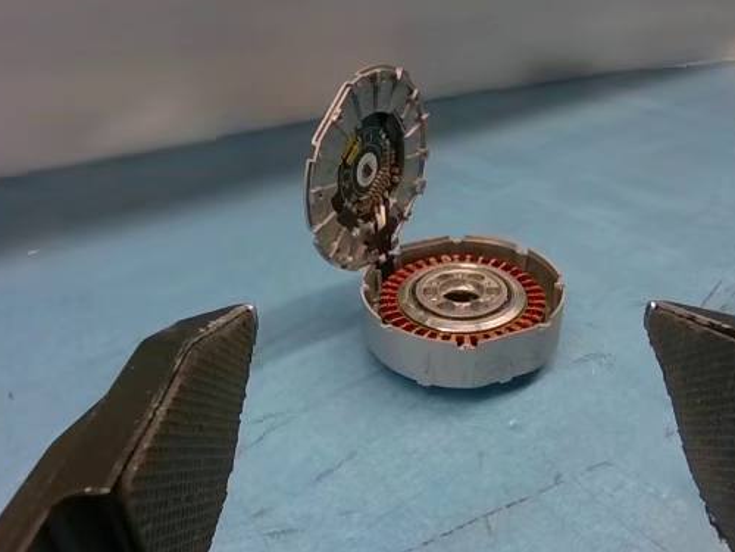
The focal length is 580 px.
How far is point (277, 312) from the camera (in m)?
0.31
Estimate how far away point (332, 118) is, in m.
0.23
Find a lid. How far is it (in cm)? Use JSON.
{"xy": [363, 186], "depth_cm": 26.9}
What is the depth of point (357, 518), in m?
0.20
